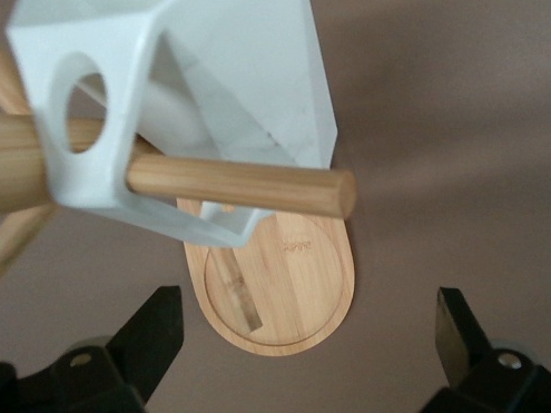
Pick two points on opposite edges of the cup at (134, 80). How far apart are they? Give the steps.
True size ≈ 8.8 cm
Edges: (31, 102), (317, 42)
Size in pixels = √((317 − 31)² + (102 − 42)²) = 292 px
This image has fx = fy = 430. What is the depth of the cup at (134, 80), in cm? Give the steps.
Depth = focal length × true size / size in pixels = 430 × 8.8 / 292 = 13.0 cm
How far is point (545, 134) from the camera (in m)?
0.361
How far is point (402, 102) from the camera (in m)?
0.361
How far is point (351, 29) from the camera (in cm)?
35.8
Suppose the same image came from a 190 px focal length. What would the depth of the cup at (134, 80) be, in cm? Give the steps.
Depth = focal length × true size / size in pixels = 190 × 8.8 / 292 = 5.7 cm
